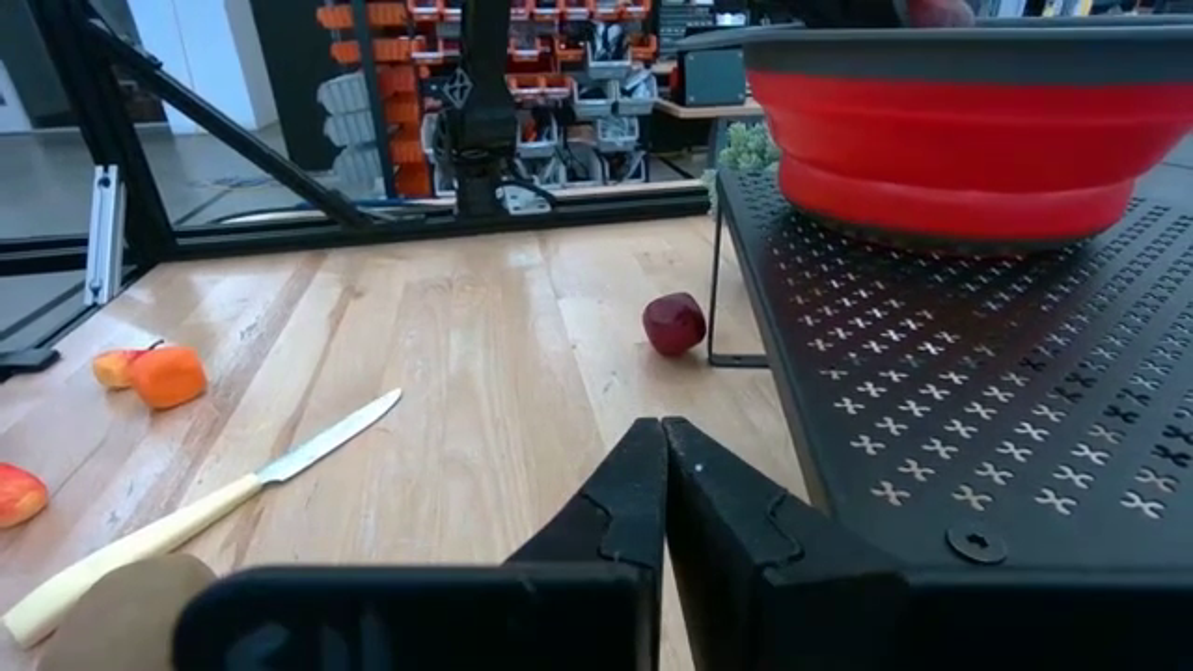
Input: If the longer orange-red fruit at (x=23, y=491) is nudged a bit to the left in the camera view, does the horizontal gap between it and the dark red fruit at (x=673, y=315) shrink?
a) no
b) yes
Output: a
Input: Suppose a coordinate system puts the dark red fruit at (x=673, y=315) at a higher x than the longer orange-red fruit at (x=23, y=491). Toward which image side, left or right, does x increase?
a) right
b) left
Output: a
